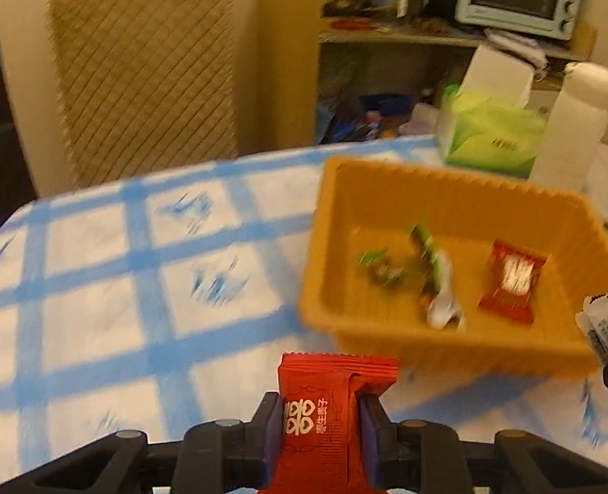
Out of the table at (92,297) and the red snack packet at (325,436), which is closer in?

The red snack packet.

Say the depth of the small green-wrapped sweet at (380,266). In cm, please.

38.5 cm.

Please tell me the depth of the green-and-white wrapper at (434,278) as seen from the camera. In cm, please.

35.7 cm.

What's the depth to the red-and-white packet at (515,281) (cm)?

35.3 cm.

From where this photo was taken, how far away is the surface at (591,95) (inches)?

15.6 in.

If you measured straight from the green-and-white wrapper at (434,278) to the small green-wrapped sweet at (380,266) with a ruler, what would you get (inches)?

2.0 in.

